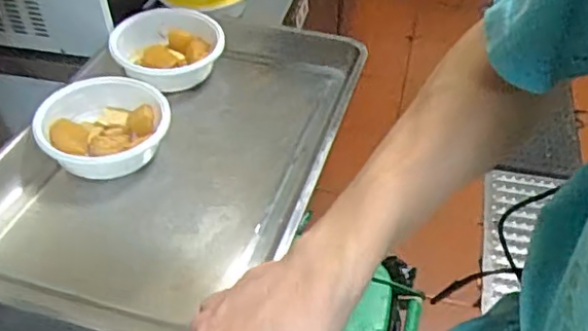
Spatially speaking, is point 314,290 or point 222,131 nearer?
point 314,290

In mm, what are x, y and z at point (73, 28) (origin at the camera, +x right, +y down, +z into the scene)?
(-365, -227, 1006)

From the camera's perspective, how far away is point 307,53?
1002 mm

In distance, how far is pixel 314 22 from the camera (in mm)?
1933

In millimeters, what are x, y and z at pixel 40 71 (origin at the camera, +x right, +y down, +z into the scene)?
(-451, -167, 1080)

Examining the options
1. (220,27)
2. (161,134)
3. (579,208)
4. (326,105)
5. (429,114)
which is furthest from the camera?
(220,27)

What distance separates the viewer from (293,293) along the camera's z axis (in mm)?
352

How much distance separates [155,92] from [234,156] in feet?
0.537

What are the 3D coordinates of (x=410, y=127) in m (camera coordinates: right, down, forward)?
(0.076, -0.024, 0.396)

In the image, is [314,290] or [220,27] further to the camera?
[220,27]

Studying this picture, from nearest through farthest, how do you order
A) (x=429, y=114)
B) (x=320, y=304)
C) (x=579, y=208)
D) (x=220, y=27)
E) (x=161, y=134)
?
(x=579, y=208)
(x=320, y=304)
(x=429, y=114)
(x=161, y=134)
(x=220, y=27)

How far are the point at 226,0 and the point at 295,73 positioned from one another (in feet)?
0.799

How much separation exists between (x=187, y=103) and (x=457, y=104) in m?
0.607

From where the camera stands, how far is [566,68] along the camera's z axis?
360mm

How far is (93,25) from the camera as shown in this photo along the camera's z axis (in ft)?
3.263

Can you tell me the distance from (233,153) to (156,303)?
0.266 metres

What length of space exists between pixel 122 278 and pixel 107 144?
22.6 centimetres

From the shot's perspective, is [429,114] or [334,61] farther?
[334,61]

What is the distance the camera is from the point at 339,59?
992mm

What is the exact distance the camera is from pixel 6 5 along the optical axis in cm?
99.9

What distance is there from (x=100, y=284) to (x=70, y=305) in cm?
3.8

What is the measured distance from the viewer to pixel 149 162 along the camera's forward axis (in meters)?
0.865

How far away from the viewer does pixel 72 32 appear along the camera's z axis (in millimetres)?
1011
